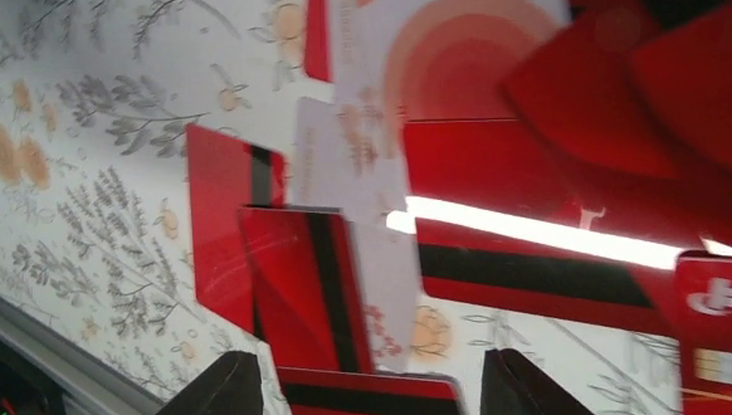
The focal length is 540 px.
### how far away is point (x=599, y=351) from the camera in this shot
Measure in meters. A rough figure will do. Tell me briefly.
About 0.14 m from the camera.

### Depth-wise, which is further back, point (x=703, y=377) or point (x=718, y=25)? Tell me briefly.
Point (x=703, y=377), I'd say.

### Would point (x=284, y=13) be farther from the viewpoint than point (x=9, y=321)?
No

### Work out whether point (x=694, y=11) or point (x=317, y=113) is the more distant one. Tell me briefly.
It's point (x=317, y=113).

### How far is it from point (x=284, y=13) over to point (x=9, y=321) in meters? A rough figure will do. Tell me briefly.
About 0.37 m.

